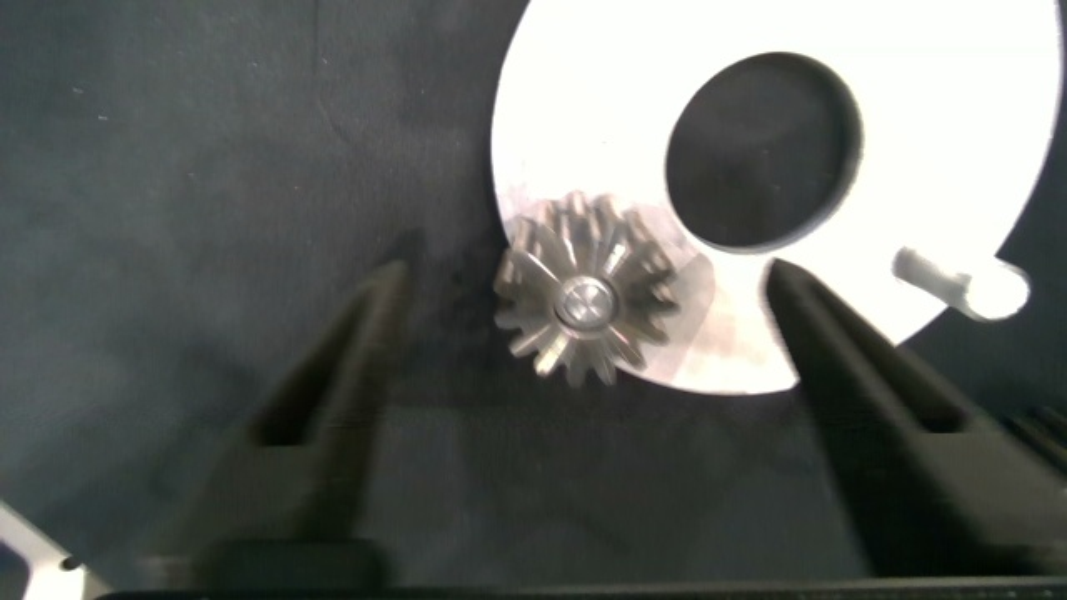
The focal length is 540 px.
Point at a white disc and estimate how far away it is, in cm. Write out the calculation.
Position in the image: (946, 64)
Edges: (497, 196), (1027, 196)
Size in the image = 1027 - 497 = 530 px
Physical size ≈ 13.4 cm
Distance from the camera = focal length * physical size / size in the image = 540 * 13.4 / 530 = 13.7 cm
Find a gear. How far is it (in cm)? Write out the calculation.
Position in the image: (587, 272)
Edges: (503, 264), (661, 314)
Size in the image = sqrt((661 - 503)^2 + (314 - 264)^2) = 166 px
Physical size ≈ 3.5 cm
Distance from the camera = focal length * physical size / size in the image = 540 * 3.5 / 166 = 11.4 cm
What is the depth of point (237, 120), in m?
0.139
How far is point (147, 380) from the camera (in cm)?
17.1
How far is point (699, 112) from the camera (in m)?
0.136
